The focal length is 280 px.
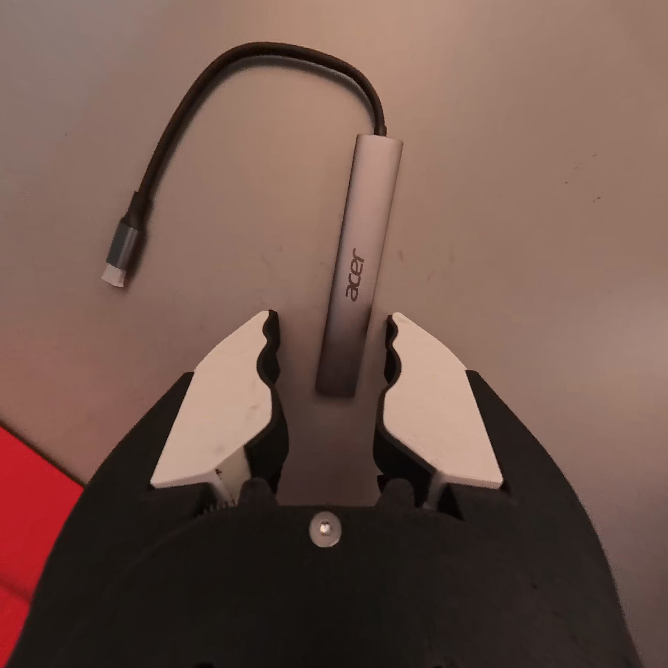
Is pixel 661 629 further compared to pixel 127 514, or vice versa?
pixel 661 629

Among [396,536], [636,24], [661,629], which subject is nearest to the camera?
[396,536]

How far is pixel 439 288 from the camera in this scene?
143mm

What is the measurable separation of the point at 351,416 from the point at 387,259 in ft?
0.282

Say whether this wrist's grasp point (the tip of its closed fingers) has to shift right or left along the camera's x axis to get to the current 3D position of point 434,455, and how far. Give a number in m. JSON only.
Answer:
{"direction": "right", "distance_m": 0.024}

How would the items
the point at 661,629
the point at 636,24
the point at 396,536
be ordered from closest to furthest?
the point at 396,536 < the point at 636,24 < the point at 661,629

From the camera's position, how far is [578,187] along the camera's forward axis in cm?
13.4

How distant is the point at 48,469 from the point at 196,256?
14.2 cm

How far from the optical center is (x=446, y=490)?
0.061 metres

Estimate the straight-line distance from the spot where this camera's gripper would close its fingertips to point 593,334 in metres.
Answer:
0.136

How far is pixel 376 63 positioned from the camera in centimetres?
12.5

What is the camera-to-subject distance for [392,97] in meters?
0.127

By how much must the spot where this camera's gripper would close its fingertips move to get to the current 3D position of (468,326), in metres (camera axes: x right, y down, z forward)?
(0.071, 0.005, 0.002)

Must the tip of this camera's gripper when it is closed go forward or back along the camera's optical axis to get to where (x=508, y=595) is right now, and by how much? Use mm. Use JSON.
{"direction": "back", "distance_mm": 101}

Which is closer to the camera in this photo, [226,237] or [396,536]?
[396,536]

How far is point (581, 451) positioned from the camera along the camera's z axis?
159mm

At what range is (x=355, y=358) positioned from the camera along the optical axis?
5.67 inches

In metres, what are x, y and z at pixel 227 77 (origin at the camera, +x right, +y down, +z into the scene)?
(-0.048, -0.115, 0.125)

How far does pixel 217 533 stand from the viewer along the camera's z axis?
0.049 m

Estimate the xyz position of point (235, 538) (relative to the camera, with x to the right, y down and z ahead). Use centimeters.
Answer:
(-1.7, 3.6, 4.9)

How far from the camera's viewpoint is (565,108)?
0.420 feet

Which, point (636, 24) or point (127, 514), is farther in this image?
point (636, 24)

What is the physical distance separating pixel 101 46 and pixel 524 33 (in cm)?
18.5

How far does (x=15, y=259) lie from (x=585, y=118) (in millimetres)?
280

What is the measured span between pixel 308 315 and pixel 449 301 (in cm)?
7.3

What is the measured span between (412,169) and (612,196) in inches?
3.83

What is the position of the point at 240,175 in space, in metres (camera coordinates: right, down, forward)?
(-0.044, -0.075, 0.133)
